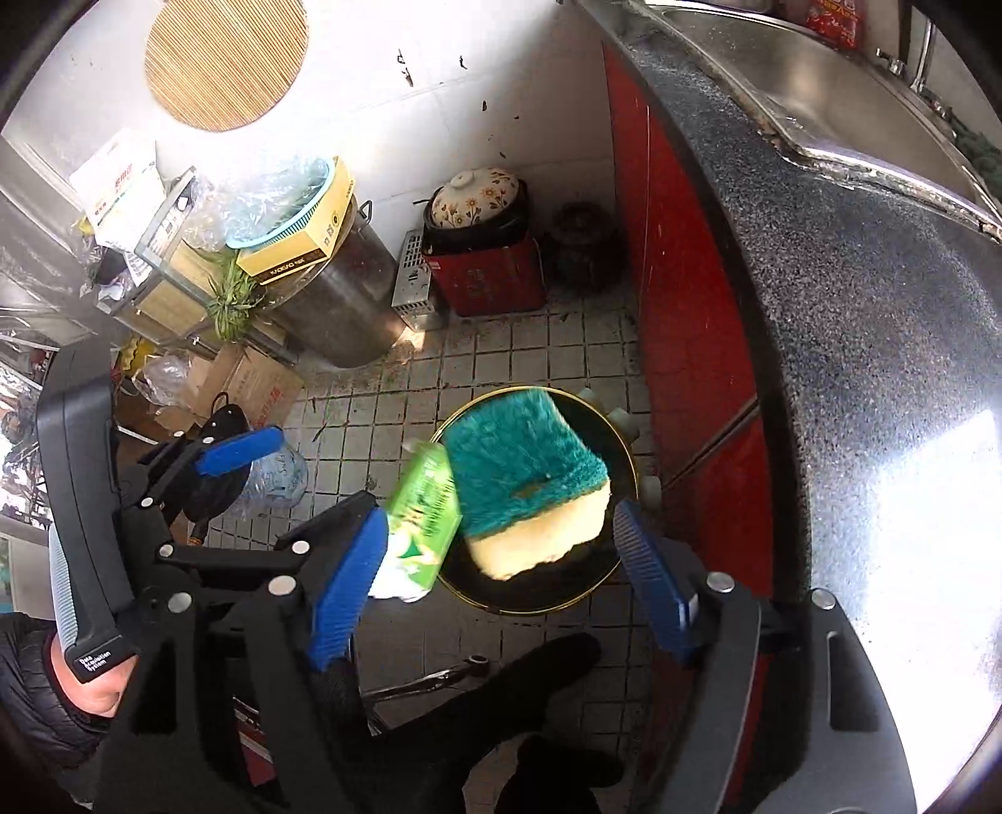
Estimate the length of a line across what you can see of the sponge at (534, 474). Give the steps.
Real size ≈ 6.4 cm
Opposite edges: (460, 503), (592, 452)
Size in the image = √((592 − 460)² + (503 − 452)²) = 142 px
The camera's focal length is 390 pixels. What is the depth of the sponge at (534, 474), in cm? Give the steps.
Depth = focal length × real size / size in the image = 390 × 6.4 / 142 = 17.6 cm
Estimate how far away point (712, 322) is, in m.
0.29
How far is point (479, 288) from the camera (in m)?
0.95
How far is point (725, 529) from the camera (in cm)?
27.2
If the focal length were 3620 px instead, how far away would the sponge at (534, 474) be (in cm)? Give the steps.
Depth = focal length × real size / size in the image = 3620 × 6.4 / 142 = 163.2 cm
